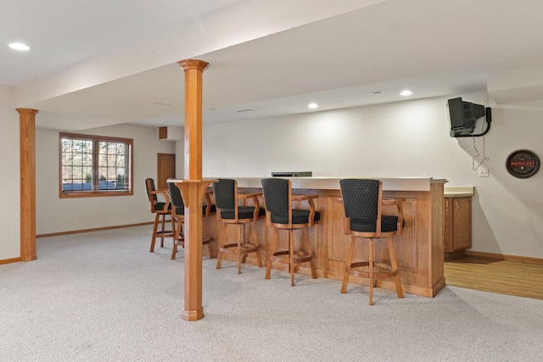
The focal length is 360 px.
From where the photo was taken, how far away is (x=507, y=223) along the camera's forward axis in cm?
498

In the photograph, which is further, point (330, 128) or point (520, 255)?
point (330, 128)

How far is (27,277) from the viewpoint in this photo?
4039 mm

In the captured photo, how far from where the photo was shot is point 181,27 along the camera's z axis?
2.89m

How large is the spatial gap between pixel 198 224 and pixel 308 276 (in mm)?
1614

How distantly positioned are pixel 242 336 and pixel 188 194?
1.10 meters

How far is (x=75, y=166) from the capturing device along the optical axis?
736 cm

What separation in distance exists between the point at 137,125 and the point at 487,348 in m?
7.85

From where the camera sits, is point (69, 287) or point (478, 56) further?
point (69, 287)

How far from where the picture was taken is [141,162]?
8414mm

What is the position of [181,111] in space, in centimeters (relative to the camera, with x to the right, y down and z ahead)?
(-136, -105, 548)

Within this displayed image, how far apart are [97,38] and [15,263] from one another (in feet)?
11.2

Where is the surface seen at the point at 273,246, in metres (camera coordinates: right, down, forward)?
(0.02, 0.69, 3.84)

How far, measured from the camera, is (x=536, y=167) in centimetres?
476

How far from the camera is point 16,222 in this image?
16.1 feet

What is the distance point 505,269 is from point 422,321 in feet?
7.95

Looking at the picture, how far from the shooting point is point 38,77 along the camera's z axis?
4391 mm

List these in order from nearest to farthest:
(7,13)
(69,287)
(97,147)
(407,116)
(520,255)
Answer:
(7,13), (69,287), (520,255), (407,116), (97,147)

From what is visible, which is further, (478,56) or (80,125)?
(80,125)

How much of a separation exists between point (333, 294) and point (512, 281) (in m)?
2.06

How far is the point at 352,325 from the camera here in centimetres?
267

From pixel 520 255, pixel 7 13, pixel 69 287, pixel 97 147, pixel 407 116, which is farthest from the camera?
pixel 97 147

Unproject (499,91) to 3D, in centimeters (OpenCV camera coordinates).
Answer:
(259, -102, 414)
